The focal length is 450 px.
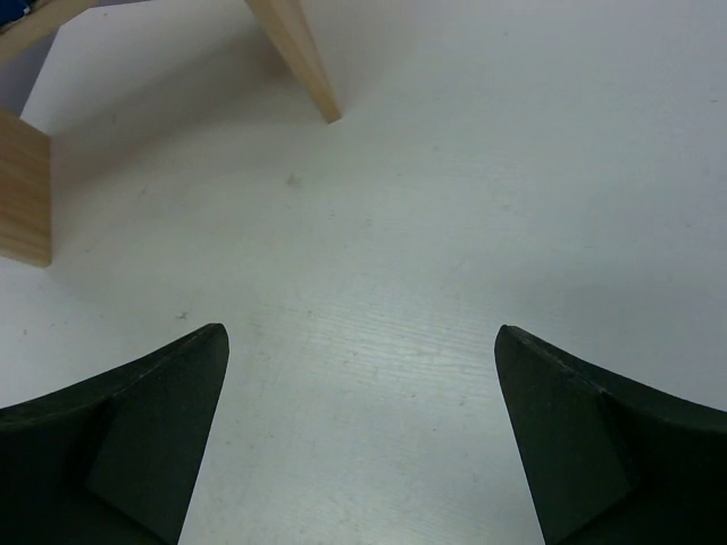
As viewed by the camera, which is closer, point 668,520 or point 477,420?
point 668,520

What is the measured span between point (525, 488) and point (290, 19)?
1.310 ft

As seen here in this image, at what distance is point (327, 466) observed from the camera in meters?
0.349

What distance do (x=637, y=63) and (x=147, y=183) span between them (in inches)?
19.78

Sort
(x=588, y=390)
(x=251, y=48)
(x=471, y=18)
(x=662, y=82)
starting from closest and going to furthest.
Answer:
(x=588, y=390) → (x=662, y=82) → (x=471, y=18) → (x=251, y=48)

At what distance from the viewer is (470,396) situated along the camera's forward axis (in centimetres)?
33.0

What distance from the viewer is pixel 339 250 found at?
0.403 meters

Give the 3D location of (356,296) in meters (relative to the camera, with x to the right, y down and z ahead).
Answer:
(-0.004, 0.022, 0.384)

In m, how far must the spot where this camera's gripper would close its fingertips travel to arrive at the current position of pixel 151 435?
0.069

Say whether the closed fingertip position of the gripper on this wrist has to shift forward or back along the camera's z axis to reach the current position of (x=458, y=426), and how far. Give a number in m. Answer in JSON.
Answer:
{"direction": "forward", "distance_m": 0.177}

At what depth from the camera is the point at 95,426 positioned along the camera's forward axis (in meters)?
0.079

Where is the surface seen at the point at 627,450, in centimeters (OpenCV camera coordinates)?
(4.4, 2.9, 7.2)

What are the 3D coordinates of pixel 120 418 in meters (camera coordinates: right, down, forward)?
(-0.047, 0.029, 0.087)

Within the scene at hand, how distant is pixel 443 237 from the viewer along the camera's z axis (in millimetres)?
374

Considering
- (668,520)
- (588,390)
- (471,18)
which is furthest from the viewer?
(471,18)

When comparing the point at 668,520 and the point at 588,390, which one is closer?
the point at 668,520

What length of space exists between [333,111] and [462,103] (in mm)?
123

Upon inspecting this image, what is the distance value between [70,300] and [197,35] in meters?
0.358

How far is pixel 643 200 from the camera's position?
33.1 centimetres

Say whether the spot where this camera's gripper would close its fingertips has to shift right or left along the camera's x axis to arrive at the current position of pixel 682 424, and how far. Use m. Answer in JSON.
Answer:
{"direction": "right", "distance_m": 0.048}

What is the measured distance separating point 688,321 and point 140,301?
1.573 ft

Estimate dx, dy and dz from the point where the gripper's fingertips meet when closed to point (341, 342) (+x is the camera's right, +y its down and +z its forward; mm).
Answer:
(-14, 41, 227)

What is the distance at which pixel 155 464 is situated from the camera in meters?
0.100

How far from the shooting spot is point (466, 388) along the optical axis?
33.2 centimetres

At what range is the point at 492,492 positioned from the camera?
306 millimetres

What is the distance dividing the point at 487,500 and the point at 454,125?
0.305 m

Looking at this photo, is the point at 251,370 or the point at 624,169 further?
the point at 251,370
